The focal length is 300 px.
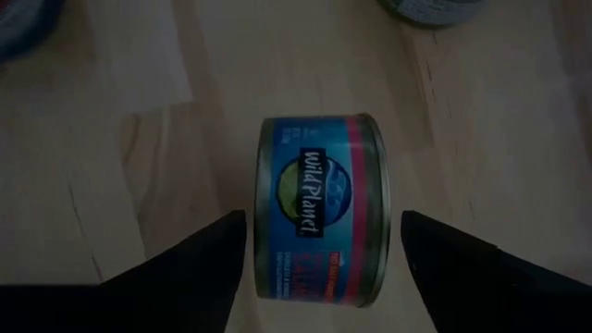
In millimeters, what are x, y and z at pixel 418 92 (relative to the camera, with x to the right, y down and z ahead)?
(78, -48, 192)

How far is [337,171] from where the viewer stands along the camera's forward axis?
3.93 inches

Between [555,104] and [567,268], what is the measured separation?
0.111 metres

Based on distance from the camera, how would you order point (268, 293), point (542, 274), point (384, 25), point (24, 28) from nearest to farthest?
point (542, 274) → point (268, 293) → point (24, 28) → point (384, 25)

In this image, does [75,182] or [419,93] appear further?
[419,93]

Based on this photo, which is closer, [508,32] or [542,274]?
[542,274]

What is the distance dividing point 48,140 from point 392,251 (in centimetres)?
20.6

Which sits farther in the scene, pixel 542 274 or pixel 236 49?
pixel 236 49

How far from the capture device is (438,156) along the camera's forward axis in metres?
0.191

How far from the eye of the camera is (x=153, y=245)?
0.541 ft

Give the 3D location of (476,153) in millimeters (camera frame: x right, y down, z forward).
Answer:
(117, -10, 194)

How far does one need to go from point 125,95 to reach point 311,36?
0.115 meters

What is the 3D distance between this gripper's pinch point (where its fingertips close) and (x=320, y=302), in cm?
3.1

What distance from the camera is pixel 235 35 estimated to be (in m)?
0.179

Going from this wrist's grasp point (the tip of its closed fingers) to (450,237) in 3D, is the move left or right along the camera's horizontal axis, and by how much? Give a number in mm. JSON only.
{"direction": "right", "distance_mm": 30}

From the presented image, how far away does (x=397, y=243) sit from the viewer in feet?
0.601

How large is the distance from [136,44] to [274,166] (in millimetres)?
131

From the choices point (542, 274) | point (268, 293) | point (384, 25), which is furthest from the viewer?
point (384, 25)

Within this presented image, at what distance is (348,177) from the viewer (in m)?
0.099

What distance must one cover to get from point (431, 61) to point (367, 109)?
0.182 ft

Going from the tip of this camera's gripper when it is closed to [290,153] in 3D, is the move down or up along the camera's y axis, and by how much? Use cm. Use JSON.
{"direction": "up", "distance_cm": 2.4}

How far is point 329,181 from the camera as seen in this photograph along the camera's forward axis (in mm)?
99

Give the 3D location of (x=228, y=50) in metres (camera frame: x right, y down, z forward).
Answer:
(-0.041, -0.070, 0.178)

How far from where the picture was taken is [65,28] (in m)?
0.167

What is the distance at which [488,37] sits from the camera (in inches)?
7.93

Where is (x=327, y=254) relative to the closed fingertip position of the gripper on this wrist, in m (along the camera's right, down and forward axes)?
(-0.001, 0.010, -0.011)

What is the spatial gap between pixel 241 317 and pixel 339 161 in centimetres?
11.9
